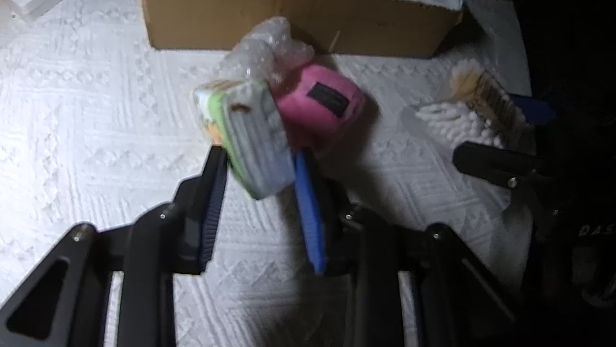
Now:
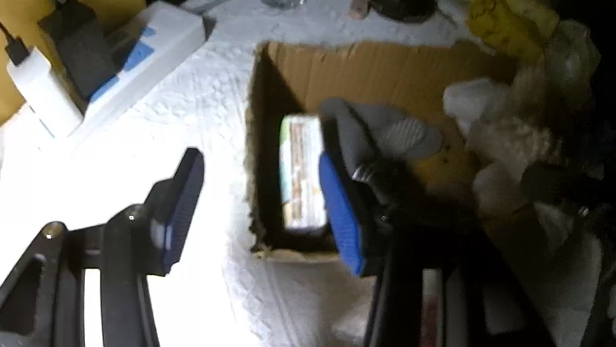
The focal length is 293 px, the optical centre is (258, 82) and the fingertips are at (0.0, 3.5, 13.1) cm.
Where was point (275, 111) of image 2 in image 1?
out of view
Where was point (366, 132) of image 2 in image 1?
out of view
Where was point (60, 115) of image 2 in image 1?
out of view
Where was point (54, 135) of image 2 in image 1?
out of view
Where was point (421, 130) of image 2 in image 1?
out of view
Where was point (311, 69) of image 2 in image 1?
out of view
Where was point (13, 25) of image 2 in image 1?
out of view
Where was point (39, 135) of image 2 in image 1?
[16, 1]
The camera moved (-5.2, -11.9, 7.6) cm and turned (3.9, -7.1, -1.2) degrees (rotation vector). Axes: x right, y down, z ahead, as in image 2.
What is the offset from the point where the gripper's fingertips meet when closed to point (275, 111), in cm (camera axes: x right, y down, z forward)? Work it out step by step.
Match in image 1: out of view, so can't triangulate
Depth ~ 22.2 cm
Right of the camera = (x - centre x) * depth / focal length = (275 - 258) * 22.2 / 293 = 1.3 cm
Down from the camera = (y - centre y) * depth / focal length = (111 - 82) * 22.2 / 293 = 2.2 cm
Offset = (right, down, depth) - fingertips = (1.3, 2.2, 22.2) - (0.0, 3.5, 13.1) = (1.3, -1.3, 9.1) cm
Would closing now pinch that exact spot? no
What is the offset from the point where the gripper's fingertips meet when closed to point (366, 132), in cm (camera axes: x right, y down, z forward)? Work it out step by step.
Match in image 1: out of view, so can't triangulate
Depth ~ 19.1 cm
Right of the camera ~ 7.5 cm
Down from the camera ~ 3.5 cm
Offset = (right, down, depth) - fingertips = (7.5, 3.5, 19.1) - (0.0, 3.5, 13.1) = (7.5, 0.0, 6.0) cm
Would closing now pinch that exact spot? no
